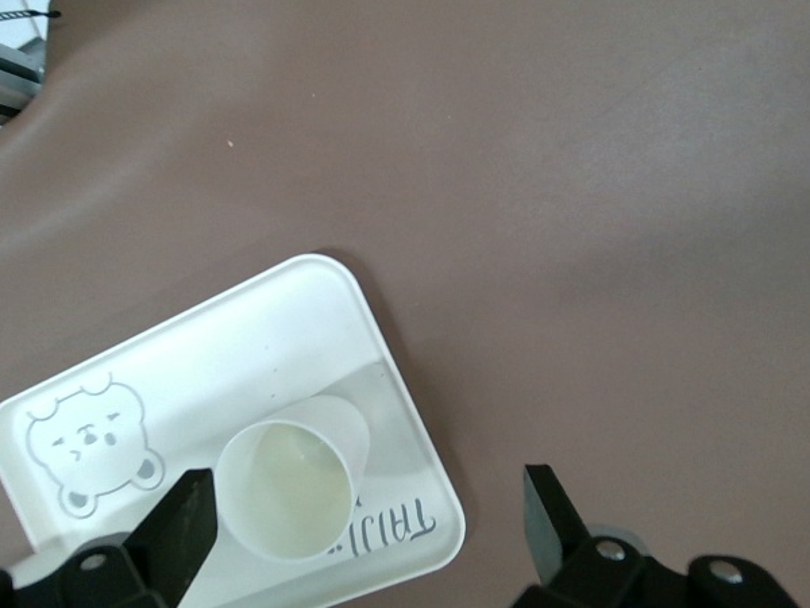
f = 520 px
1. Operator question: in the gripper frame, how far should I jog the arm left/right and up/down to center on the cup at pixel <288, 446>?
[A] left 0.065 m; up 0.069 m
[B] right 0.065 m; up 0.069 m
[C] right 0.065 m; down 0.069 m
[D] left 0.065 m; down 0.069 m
D
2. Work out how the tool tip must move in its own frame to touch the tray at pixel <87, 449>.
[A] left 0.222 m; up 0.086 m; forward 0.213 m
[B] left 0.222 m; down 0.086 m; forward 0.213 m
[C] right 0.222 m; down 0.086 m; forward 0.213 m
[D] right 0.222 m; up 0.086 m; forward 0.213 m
B
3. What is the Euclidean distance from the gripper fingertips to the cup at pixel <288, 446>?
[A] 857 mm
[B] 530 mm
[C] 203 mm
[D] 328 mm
C
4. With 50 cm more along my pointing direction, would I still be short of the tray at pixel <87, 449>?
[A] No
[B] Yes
A
